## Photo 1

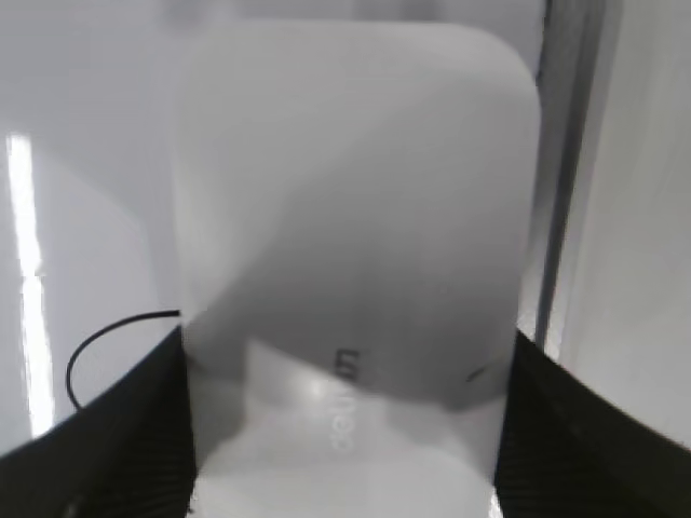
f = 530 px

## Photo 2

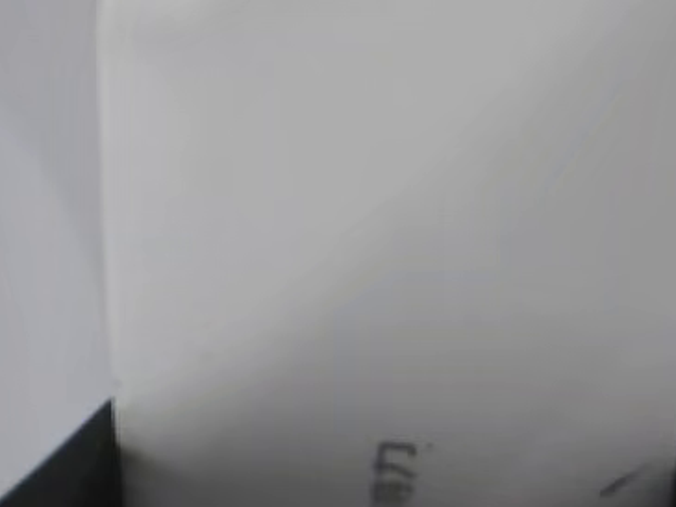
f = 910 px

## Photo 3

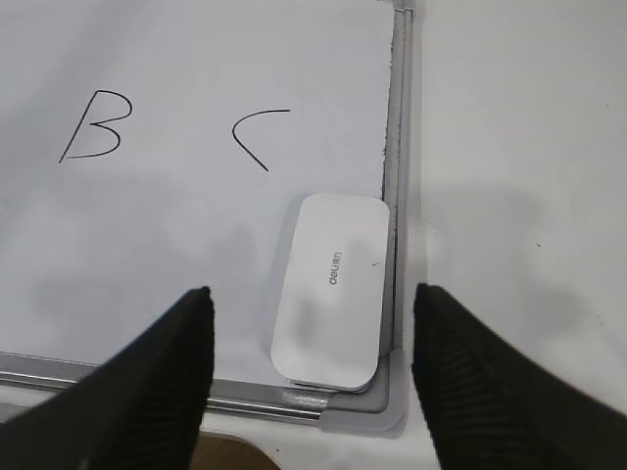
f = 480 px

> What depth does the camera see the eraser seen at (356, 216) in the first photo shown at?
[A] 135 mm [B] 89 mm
B
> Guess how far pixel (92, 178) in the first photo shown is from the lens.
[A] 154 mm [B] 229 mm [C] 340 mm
A
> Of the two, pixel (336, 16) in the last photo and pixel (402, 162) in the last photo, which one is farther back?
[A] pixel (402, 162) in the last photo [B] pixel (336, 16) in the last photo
B
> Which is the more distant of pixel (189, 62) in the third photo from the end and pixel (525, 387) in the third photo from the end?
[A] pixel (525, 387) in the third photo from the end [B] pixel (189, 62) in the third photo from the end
B
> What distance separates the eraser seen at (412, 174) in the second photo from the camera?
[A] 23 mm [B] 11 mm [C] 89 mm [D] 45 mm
C
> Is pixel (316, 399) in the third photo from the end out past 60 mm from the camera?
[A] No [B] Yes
B
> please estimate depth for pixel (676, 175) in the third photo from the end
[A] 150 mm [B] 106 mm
A
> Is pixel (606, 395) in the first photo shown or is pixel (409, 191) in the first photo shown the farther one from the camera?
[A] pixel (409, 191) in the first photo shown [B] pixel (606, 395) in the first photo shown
B
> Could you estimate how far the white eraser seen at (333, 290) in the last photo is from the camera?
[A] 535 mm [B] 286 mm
B
